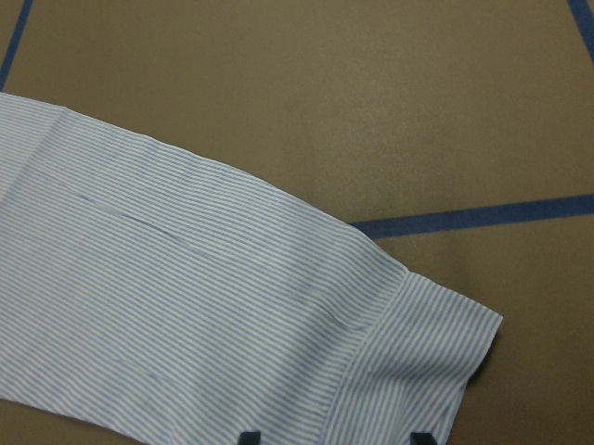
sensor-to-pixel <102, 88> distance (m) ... 0.299
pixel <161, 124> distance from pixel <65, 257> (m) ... 0.098
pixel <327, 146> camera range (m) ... 0.239
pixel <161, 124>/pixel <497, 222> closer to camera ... pixel <497, 222>
